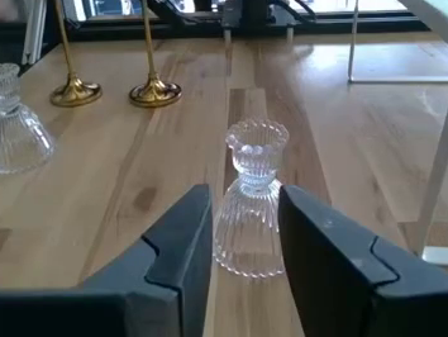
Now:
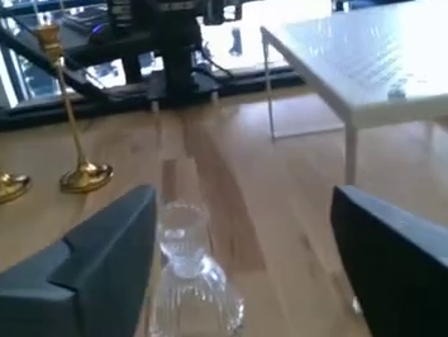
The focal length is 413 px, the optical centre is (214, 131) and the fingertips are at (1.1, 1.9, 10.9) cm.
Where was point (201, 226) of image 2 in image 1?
[278, 148]
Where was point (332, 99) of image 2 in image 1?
out of view
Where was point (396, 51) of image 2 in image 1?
out of view
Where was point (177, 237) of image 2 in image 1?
[254, 154]
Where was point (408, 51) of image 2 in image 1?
out of view
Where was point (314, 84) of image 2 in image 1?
[426, 13]
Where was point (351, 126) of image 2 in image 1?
out of view
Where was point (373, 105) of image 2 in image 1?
out of view
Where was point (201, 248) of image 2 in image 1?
[274, 171]
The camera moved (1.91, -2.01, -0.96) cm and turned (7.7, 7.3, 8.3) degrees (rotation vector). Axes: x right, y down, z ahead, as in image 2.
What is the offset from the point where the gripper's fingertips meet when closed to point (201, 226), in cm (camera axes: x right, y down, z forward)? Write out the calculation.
In image 1: (278, 148)
Lens distortion: small
Corrected for the turn = (278, 148) rotated by (-7.7, -7.3, -8.3) degrees = (231, 198)
Parallax in x = 231 - 201 = 30 px
Pixels from centre = 231 - 214 = 17 px
Depth = (focal length * move right - pixels from centre * move ahead) / parallax = (413 * 1.91 - 17 * (-0.96)) / 30 = (788.83 - (-16.32)) / 30 = 805.15 / 30 = 26.8 cm
Right of the camera = (x - centre x) * depth / focal length = (201 - 214) * 26.8 / 413 = -0.8 cm
Down from the camera = (y - centre y) * depth / focal length = (226 - 131) * 26.8 / 413 = 6.2 cm
From the fingertips = (right, down, depth) - fingertips = (-0.8, 6.2, 26.8) - (1.1, 1.9, 10.9) = (-1.9, 4.3, 15.9) cm
Between the fingers? no
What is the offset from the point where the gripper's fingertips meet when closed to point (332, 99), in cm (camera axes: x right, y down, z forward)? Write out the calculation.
In image 1: out of view, so can't triangulate
Depth by eye: about 25.6 cm
Right of the camera = (x - centre x) * depth / focal length = (332 - 214) * 25.6 / 413 = 7.3 cm
Down from the camera = (y - centre y) * depth / focal length = (99 - 131) * 25.6 / 413 = -2.0 cm
From the fingertips = (right, down, depth) - fingertips = (7.3, -2.0, 25.6) - (1.1, 1.9, 10.9) = (6.2, -3.9, 14.7) cm
Between the fingers? no
